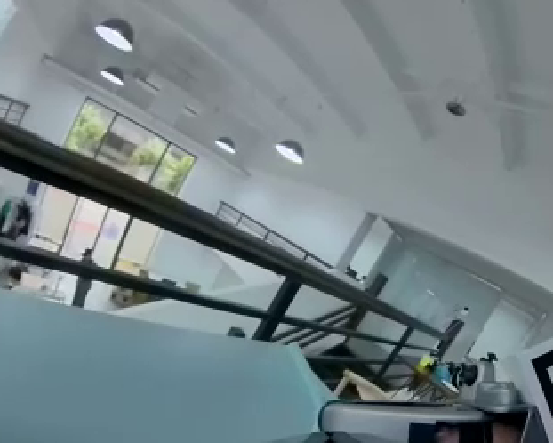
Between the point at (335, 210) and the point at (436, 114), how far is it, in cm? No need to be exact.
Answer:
roughly 243 centimeters
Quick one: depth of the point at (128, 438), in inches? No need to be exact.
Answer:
roughly 11 inches
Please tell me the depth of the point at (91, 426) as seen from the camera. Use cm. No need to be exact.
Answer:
roughly 28 centimeters
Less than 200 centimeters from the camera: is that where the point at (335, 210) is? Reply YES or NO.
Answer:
NO
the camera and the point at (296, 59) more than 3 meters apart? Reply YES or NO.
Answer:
YES
